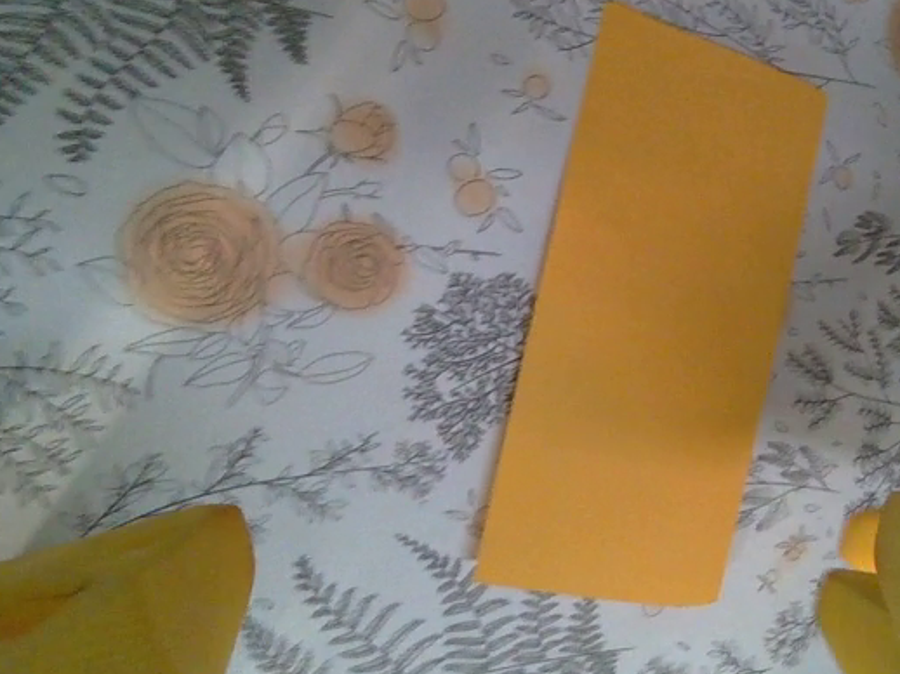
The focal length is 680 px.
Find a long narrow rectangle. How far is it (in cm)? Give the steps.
Location: (657, 310)
Opposite edges: (592, 597), (719, 45)
Size in pixels = √((719 − 592)² + (597 − 45)²) = 566 px
True size ≈ 20.2 cm
Depth = focal length × true size / size in pixels = 680 × 20.2 / 566 = 24.3 cm
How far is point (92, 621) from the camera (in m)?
0.07
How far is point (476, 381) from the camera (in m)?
0.22
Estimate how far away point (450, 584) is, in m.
0.21
